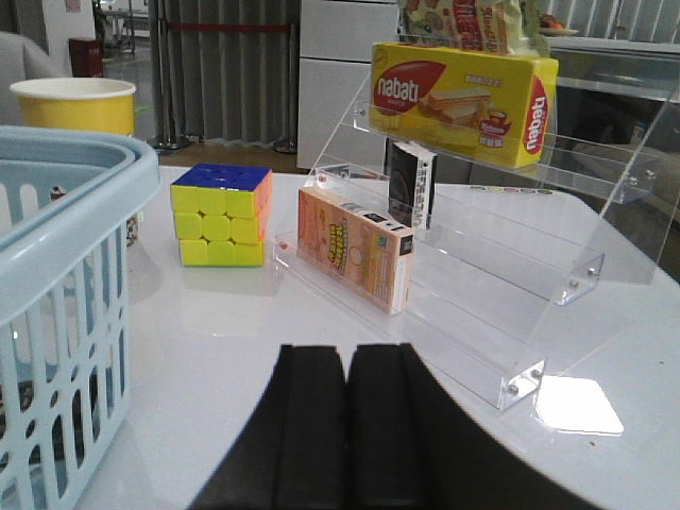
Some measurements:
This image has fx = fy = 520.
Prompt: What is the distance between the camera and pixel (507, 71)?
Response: approx. 446 mm

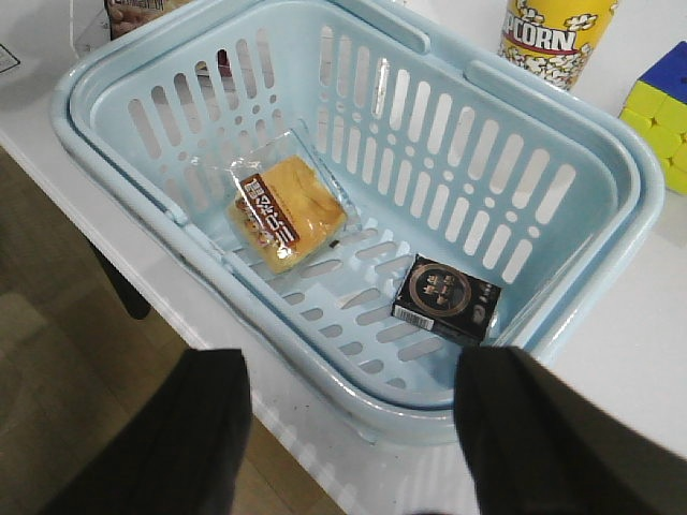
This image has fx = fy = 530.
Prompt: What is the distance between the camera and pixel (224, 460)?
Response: approx. 87 mm

